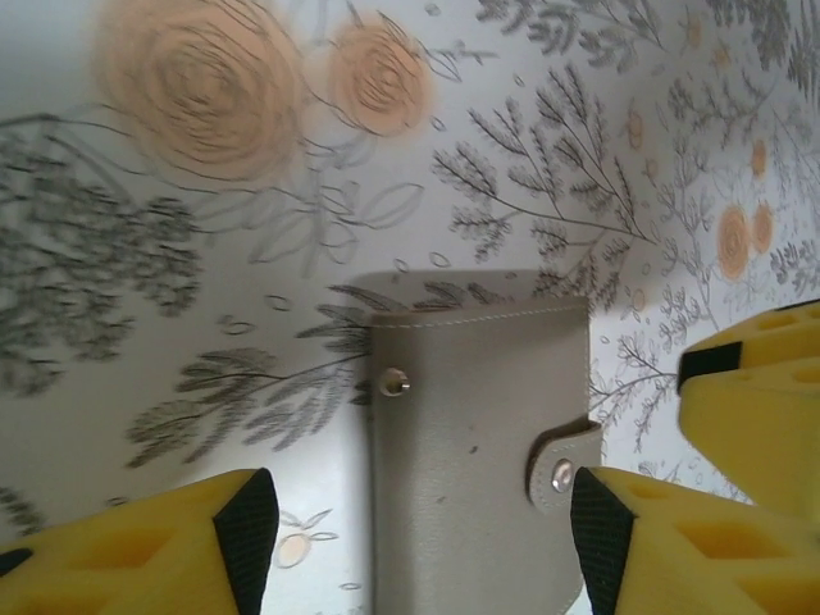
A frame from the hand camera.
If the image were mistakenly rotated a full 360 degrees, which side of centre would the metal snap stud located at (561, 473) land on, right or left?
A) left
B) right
B
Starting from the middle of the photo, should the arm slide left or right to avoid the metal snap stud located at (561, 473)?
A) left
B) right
A
